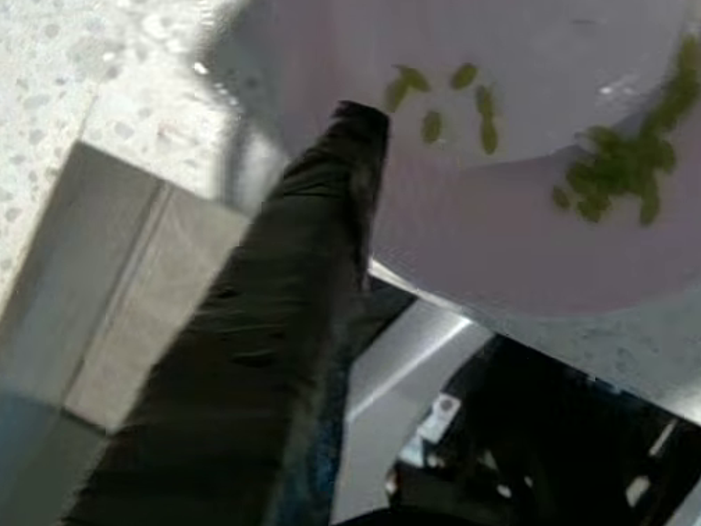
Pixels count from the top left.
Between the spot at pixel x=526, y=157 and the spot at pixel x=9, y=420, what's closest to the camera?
The spot at pixel x=526, y=157
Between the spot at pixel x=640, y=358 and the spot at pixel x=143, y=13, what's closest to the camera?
The spot at pixel x=143, y=13
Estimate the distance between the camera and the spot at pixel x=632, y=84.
0.210 metres
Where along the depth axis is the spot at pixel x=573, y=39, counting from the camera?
0.206 metres
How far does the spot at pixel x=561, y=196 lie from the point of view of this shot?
0.218 metres
